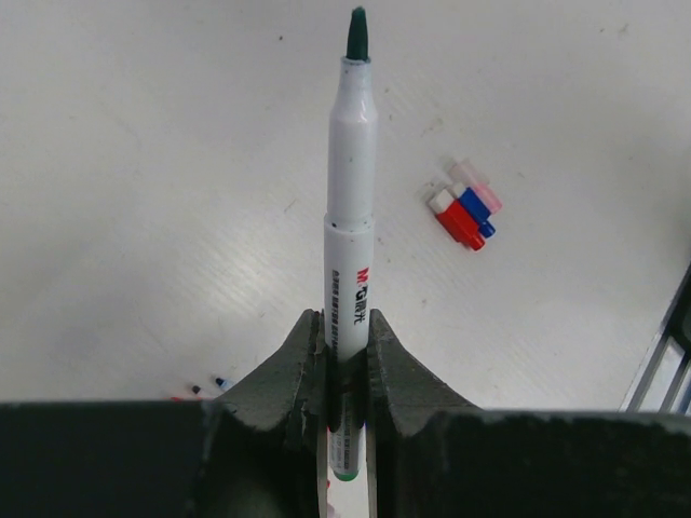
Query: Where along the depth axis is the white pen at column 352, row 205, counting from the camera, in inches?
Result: 3.4 in
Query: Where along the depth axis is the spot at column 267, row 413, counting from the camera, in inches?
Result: 2.9 in
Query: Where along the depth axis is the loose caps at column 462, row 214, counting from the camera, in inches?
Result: 10.8 in
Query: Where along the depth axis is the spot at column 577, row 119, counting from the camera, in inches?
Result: 13.1 in
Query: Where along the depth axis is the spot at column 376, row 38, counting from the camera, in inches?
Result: 10.9 in
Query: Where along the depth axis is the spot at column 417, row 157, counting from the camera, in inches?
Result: 11.0 in
